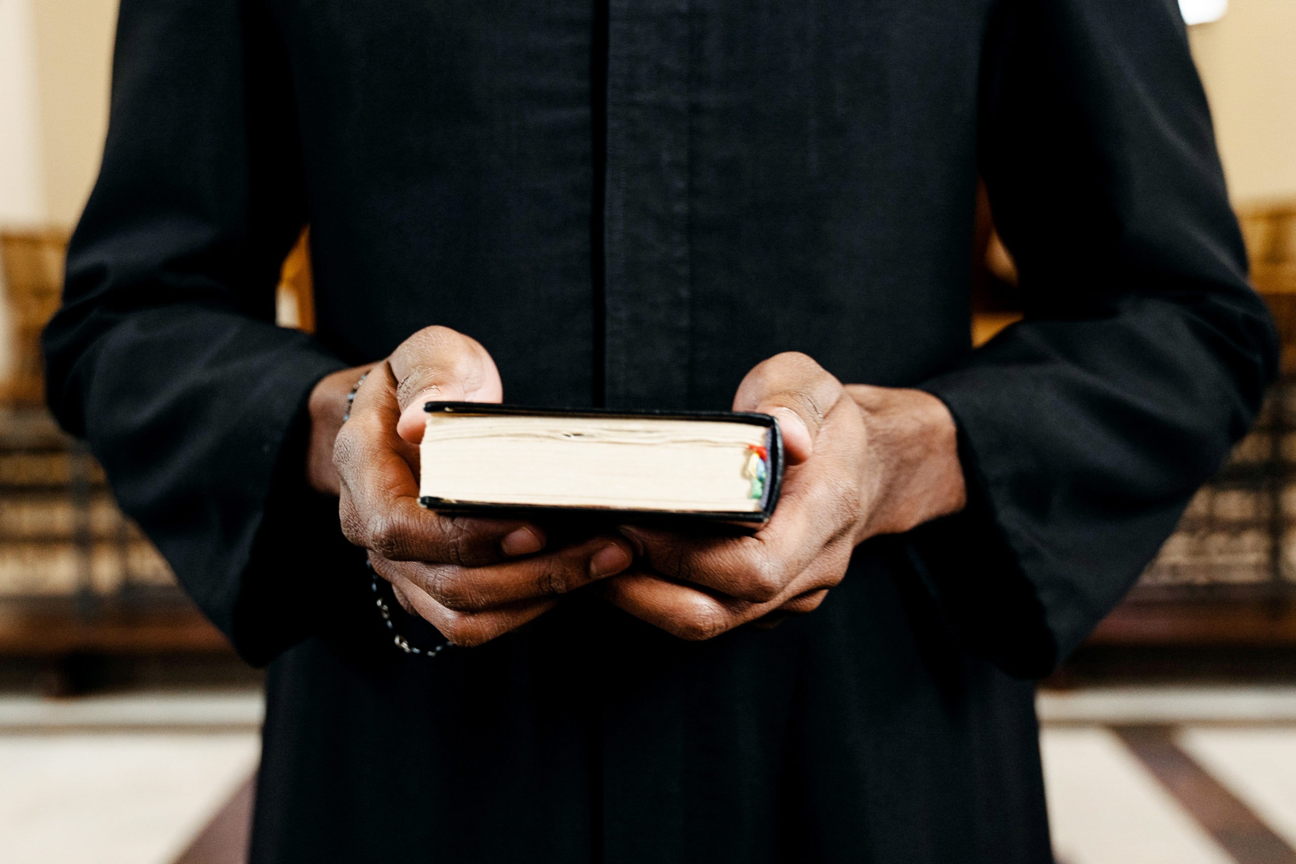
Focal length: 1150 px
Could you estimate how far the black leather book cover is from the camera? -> 0.357 meters
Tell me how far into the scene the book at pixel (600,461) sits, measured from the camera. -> 0.366 meters
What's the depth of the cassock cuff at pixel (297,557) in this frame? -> 0.526 meters
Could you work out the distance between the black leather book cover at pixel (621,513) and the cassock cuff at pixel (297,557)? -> 0.231 meters
